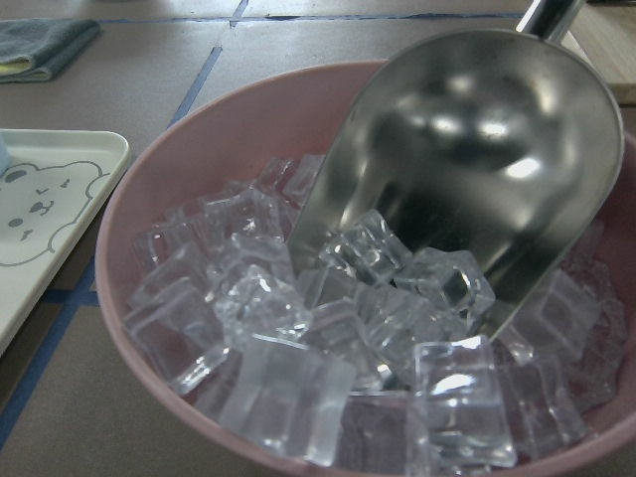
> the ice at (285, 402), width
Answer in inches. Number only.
1.2
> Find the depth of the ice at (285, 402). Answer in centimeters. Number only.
13.1
